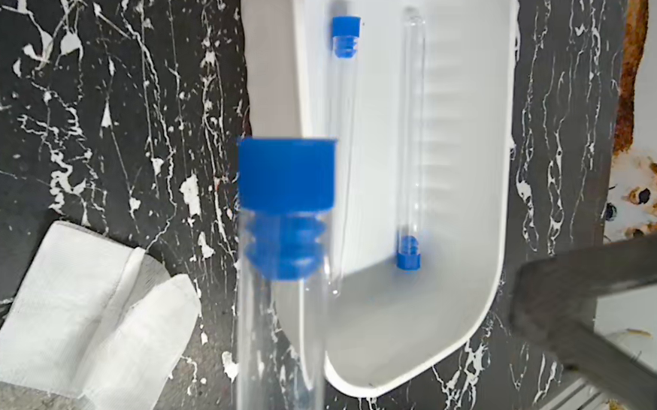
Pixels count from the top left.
The wipe at (86,326) appears at a camera distance of 22.5 cm.
The camera sees the surface at (616,183) at a depth of 67.6 cm.
In this image, the depth of the surface at (219,272) is roughly 27.8 cm.
Given the surface at (443,296) and the surface at (0,325), the farther one from the lens is the surface at (443,296).
The real-world distance between the wipe at (86,326) and the surface at (358,137) is approximately 19.3 cm.
